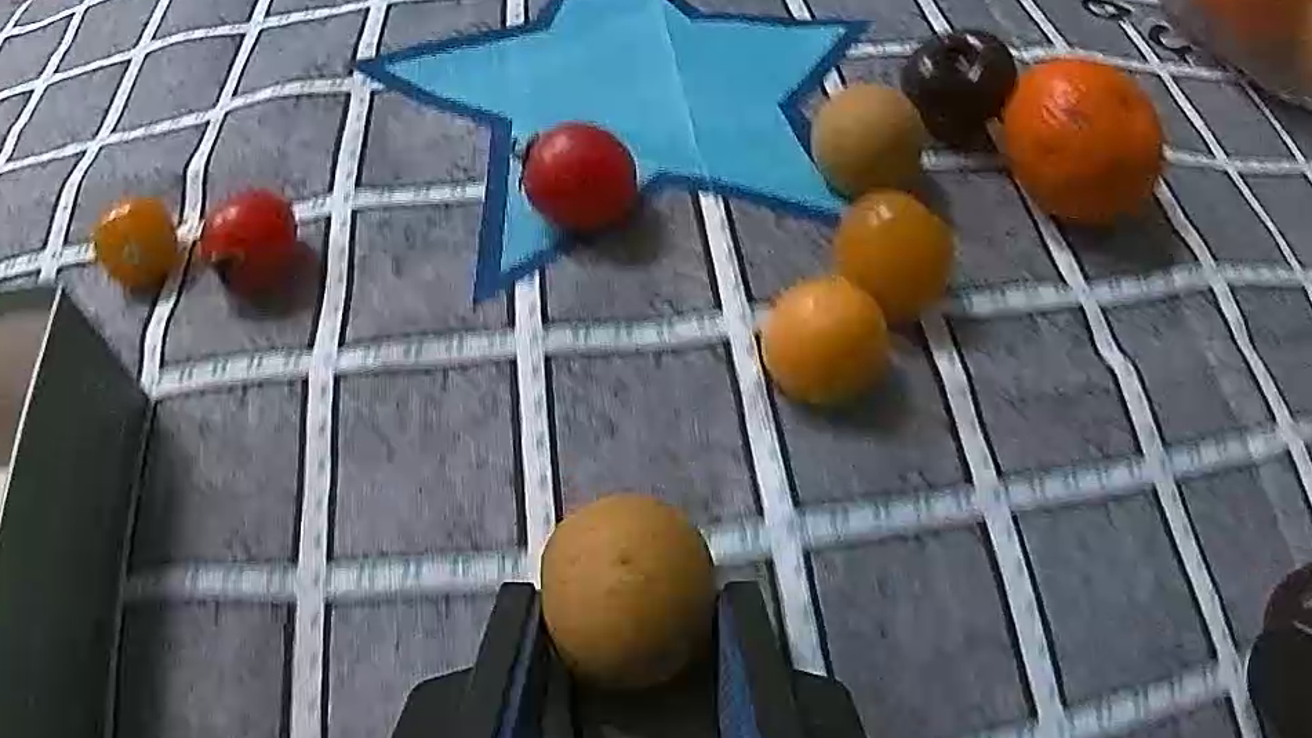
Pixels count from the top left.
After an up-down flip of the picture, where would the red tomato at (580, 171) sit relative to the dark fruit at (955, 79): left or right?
left
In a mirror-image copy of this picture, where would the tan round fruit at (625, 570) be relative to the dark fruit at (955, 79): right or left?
right
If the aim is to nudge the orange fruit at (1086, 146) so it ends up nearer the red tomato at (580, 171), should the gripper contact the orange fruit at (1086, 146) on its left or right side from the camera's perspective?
right
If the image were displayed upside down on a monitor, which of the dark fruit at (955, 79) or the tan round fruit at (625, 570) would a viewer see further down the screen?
the dark fruit
